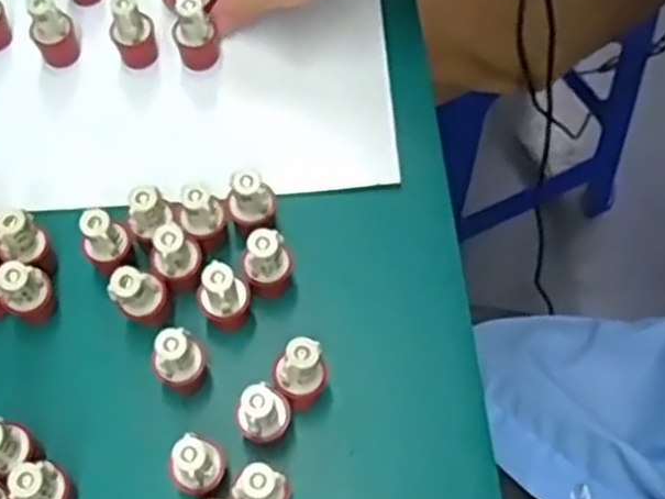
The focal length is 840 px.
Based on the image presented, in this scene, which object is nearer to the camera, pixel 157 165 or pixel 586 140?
pixel 157 165

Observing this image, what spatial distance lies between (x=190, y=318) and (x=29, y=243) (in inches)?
3.29

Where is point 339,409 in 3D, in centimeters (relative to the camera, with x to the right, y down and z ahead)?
(0.3, 7.2, 37.9)

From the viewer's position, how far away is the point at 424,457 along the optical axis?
0.368m

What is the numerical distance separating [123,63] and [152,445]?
0.212m

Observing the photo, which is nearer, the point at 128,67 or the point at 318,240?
the point at 318,240

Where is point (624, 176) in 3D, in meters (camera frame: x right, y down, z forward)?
(0.407, -0.102, 1.207)

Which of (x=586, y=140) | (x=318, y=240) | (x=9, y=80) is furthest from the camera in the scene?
(x=586, y=140)

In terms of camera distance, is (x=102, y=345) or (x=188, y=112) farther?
(x=188, y=112)

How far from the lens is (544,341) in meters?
0.525

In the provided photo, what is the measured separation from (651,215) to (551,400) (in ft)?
2.728

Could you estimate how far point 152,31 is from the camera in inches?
17.55

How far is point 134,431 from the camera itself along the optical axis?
379mm

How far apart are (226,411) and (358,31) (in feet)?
0.717

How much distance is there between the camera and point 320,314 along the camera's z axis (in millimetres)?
398

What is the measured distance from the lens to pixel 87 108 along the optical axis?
1.488ft

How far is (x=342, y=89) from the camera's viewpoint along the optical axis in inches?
18.13

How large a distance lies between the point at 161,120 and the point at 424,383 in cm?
19.8

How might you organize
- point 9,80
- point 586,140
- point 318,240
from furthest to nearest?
point 586,140 → point 9,80 → point 318,240

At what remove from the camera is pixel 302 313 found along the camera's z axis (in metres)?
0.399

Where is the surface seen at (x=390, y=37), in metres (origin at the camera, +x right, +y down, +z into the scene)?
(0.031, -0.116, 0.465)

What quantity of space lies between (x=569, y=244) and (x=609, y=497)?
83.5cm

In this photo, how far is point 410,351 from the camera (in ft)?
1.285
